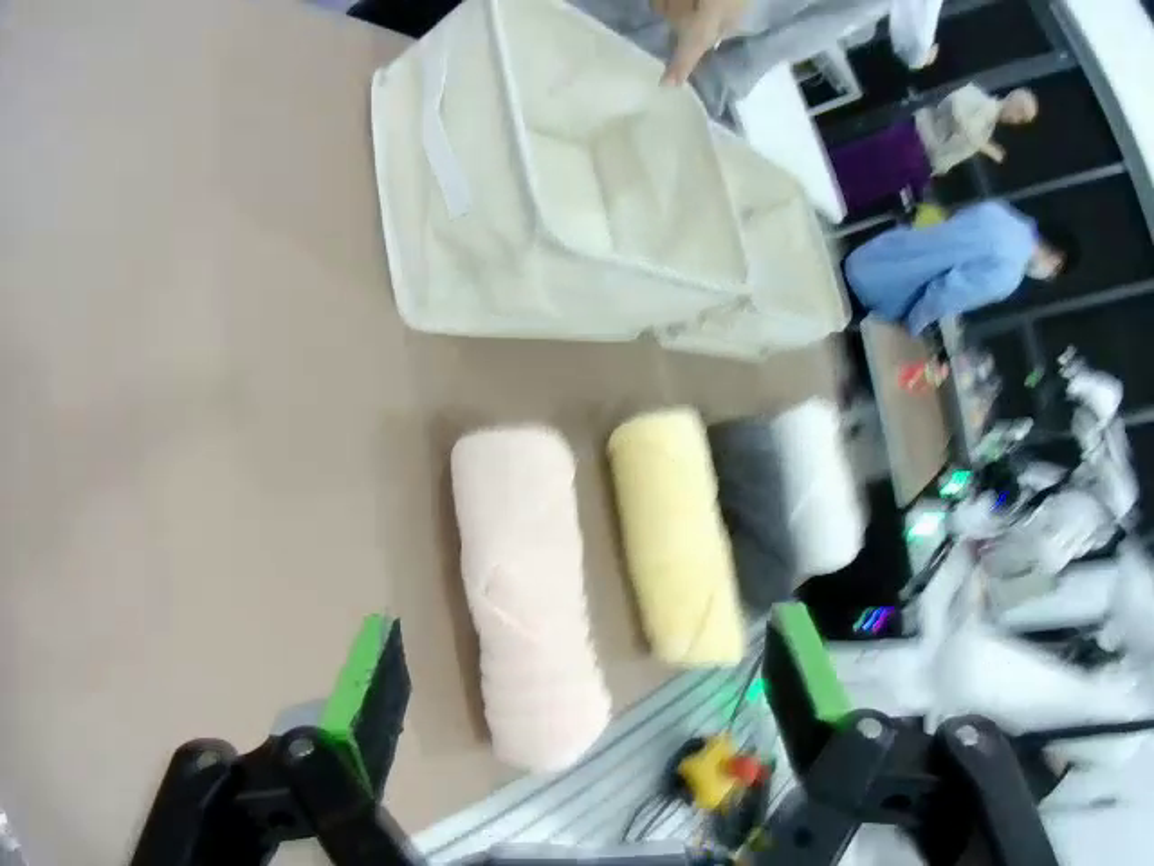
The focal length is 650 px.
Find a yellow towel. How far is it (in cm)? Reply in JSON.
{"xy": [678, 558], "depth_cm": 50.9}
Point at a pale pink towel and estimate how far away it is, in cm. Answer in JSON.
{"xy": [543, 684], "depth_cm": 38.2}
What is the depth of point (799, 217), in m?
0.80
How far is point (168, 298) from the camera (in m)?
0.30
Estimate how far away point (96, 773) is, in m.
0.22
